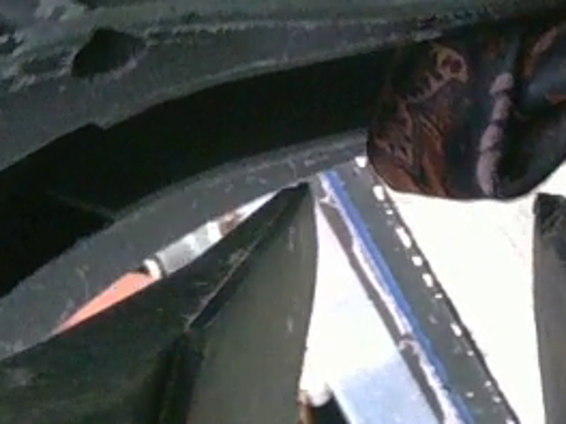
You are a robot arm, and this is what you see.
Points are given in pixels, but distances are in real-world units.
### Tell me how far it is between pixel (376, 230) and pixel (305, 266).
11 in

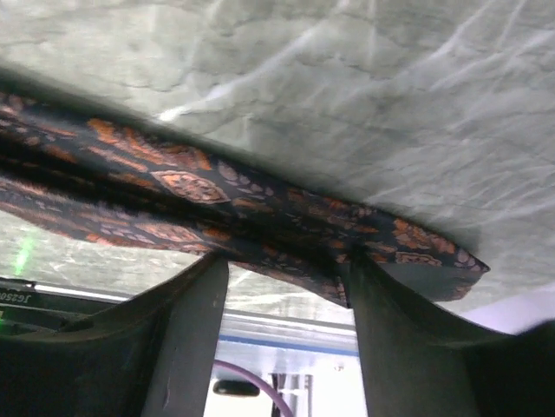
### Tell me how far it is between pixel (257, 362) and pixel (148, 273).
10 in

